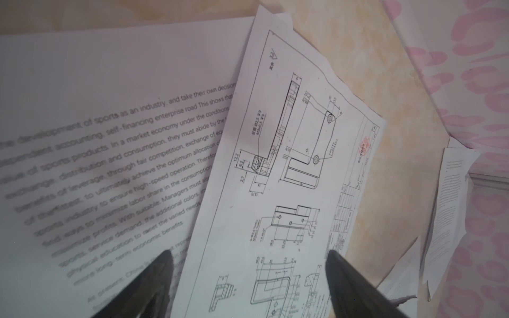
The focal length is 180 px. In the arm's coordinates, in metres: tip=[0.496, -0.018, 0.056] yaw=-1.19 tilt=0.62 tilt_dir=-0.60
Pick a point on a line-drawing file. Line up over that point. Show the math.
Line-drawing file: at (289, 164)
Where the gripper would land: (216, 225)
Error right in the picture ≈ 0.070 m
Error up in the picture ≈ 0.037 m
Picture right, in the arm's axes = (cos(yaw), sin(yaw)) = (cos(-1.19), sin(-1.19)) = (0.372, -0.928)
Picture up, in the arm's axes = (-sin(yaw), cos(yaw)) = (0.928, 0.372)
Move = error right * picture right + error up * picture up = 0.070 * (0.372, -0.928) + 0.037 * (0.928, 0.372) = (0.060, -0.051) m
Target = tip + move = (0.496, -0.018) + (0.060, -0.051) = (0.556, -0.069) m
Distance to move = sqrt(0.060^2 + (-0.051)^2) = 0.079 m
Lined up already (within 0.02 m)? 0.079 >= 0.02, so no
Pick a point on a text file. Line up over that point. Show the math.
Text file: at (110, 123)
Where the gripper would land: (216, 225)
Error right in the picture ≈ -0.056 m
Error up in the picture ≈ 0.068 m
Picture right, in the arm's axes = (cos(yaw), sin(yaw)) = (cos(-1.19), sin(-1.19)) = (0.372, -0.928)
Picture up, in the arm's axes = (-sin(yaw), cos(yaw)) = (0.928, 0.372)
Move = error right * picture right + error up * picture up = -0.056 * (0.372, -0.928) + 0.068 * (0.928, 0.372) = (0.042, 0.077) m
Target = tip + move = (0.496, -0.018) + (0.042, 0.077) = (0.538, 0.059) m
Distance to move = sqrt(0.042^2 + 0.077^2) = 0.088 m
Lined up already (within 0.02 m)? 0.088 >= 0.02, so no
